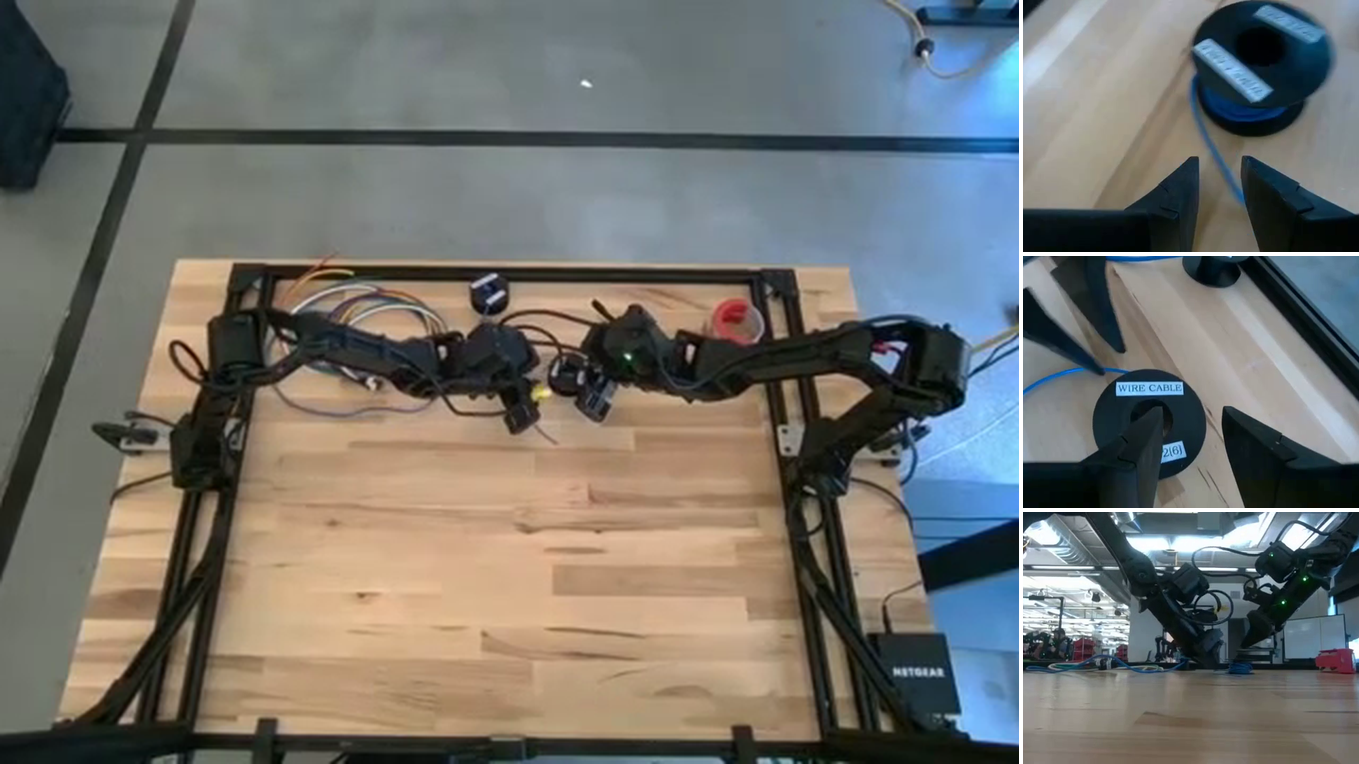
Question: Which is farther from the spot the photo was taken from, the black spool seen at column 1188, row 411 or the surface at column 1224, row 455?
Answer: The surface at column 1224, row 455 is the more distant one.

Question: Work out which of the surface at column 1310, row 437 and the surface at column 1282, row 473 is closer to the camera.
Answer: The surface at column 1282, row 473, it seems.

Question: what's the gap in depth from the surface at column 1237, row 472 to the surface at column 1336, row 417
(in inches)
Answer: The surface at column 1336, row 417 sits 4.2 inches further back.

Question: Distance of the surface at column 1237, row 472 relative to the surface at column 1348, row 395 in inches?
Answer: My estimate is 6.8 inches.

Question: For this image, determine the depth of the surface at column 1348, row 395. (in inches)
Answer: Looks like 8.3 inches.

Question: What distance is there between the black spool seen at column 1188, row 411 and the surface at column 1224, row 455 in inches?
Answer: That's roughly 2.1 inches.

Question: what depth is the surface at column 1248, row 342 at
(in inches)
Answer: The camera is 8.4 inches from the surface at column 1248, row 342.

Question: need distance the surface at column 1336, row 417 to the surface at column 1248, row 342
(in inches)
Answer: 3.8 inches

